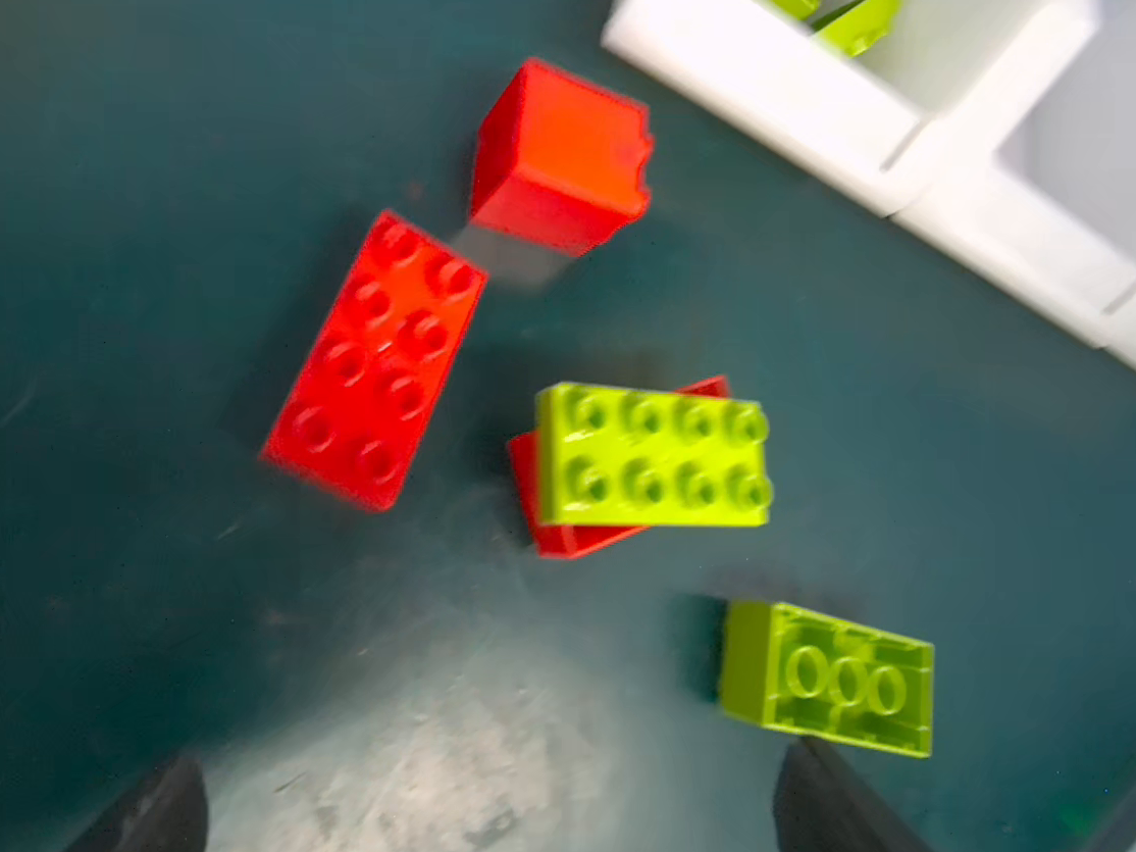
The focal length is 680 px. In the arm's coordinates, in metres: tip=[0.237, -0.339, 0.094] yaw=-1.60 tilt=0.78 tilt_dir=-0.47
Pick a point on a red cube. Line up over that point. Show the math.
Red cube: at (567, 141)
Going straight down, the gripper lands at: (343, 674)
Gap right in the image ≈ 0.048 m
Gap up in the image ≈ 0.126 m
Image right, in the arm's axes = (cos(yaw), sin(yaw)) = (cos(-1.60), sin(-1.60)) = (-0.029, -1.000)
Image up, in the arm's axes = (-sin(yaw), cos(yaw)) = (1.000, -0.029)
Move = gap right × image right + gap up × image up = 0.048 × (-0.029, -1.000) + 0.126 × (1.000, -0.029) = (0.125, -0.052) m
Target = tip + move = (0.237, -0.339) + (0.125, -0.052) = (0.362, -0.391) m
Distance to move = √(0.125² + (-0.052)²) = 0.135 m
Already lined up (within 0.02 m)? 0.135 ≥ 0.02, so no
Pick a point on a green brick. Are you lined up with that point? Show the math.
Green brick: at (641, 456)
Going straight down, the gripper lands at: (343, 674)
Gap right in the image ≈ 0.066 m
Gap up in the image ≈ 0.049 m
Image right, in the arm's axes = (cos(yaw), sin(yaw)) = (cos(-1.60), sin(-1.60)) = (-0.029, -1.000)
Image up, in the arm's axes = (-sin(yaw), cos(yaw)) = (1.000, -0.029)
Move = gap right × image right + gap up × image up = 0.066 × (-0.029, -1.000) + 0.049 × (1.000, -0.029) = (0.047, -0.067) m
Target = tip + move = (0.237, -0.339) + (0.047, -0.067) = (0.284, -0.406) m
Distance to move = √(0.047² + (-0.067)²) = 0.082 m
Lined up (within 0.02 m)? 0.082 ≥ 0.02, so no
